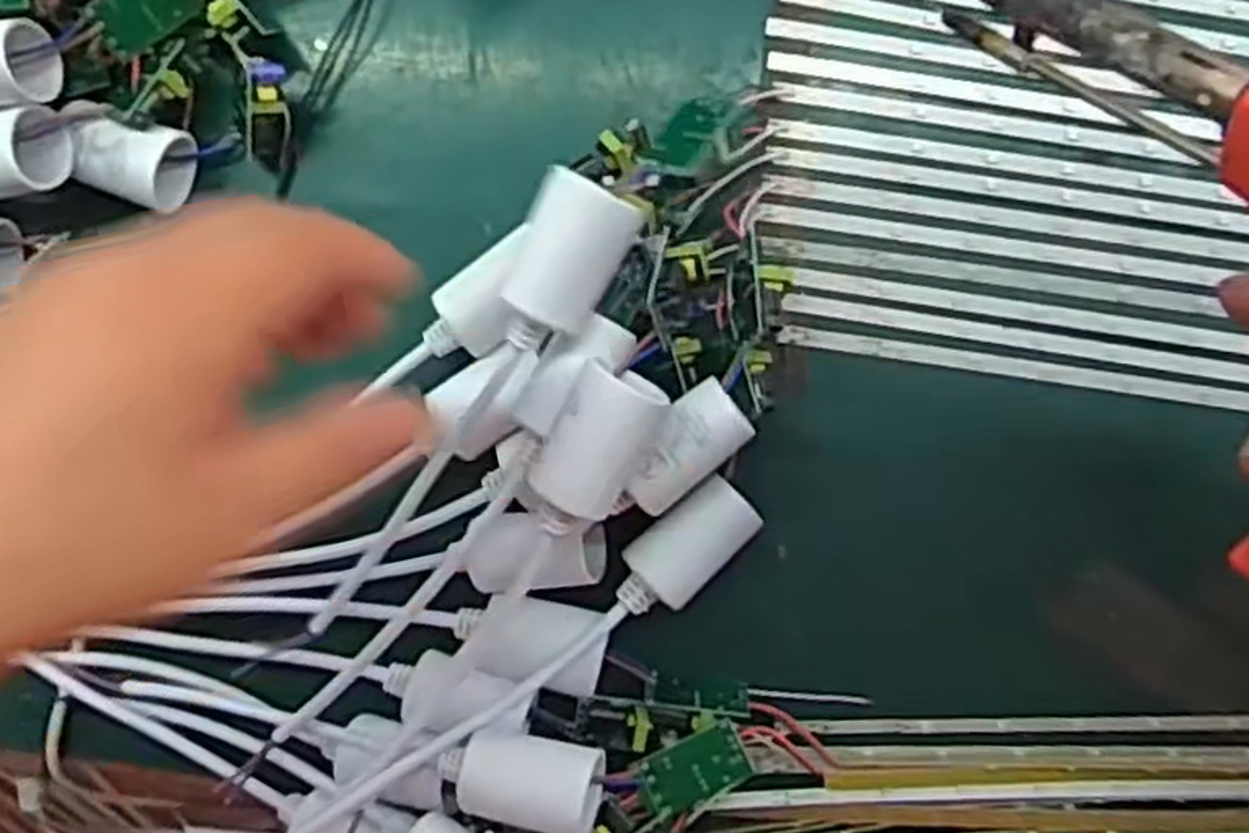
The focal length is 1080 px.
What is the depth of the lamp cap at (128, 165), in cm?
38.9
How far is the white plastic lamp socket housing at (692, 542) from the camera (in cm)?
37.3
